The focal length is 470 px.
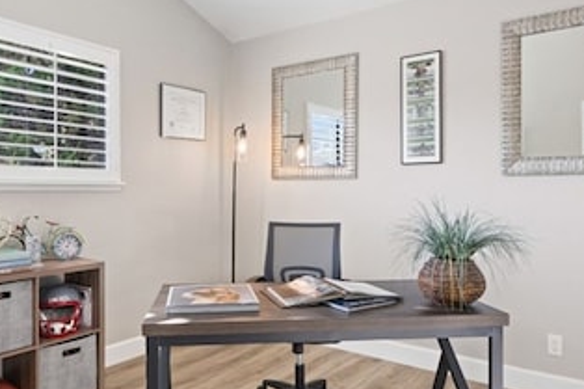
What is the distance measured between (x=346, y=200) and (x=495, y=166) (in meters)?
1.02

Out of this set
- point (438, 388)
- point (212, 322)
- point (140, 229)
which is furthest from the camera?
point (140, 229)

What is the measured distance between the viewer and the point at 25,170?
2577 mm

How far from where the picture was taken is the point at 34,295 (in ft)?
7.41

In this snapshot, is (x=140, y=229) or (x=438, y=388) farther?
(x=140, y=229)

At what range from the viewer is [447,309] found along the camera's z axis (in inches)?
66.3

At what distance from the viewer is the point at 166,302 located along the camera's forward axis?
5.51 ft

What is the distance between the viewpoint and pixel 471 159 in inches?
118

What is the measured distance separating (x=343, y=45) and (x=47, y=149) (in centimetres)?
217

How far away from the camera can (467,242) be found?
169 cm

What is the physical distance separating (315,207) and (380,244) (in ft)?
1.89

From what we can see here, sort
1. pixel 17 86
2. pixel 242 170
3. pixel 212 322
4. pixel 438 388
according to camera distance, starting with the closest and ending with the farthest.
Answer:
pixel 212 322 → pixel 438 388 → pixel 17 86 → pixel 242 170

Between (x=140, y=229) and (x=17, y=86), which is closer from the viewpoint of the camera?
(x=17, y=86)

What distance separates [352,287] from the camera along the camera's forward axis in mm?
1920

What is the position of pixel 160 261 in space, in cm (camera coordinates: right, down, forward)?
(-100, 50, 342)

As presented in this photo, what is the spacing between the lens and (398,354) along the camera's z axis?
127 inches

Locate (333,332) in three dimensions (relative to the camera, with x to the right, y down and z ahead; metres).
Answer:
(0.13, 0.45, 1.55)

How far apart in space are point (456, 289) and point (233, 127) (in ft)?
8.96

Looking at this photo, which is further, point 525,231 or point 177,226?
point 177,226

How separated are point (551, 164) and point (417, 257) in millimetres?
891

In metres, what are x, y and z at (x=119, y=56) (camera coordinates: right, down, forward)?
(-1.18, -0.93, 3.09)

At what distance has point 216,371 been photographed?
2.96 metres

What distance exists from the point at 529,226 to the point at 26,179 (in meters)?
2.90
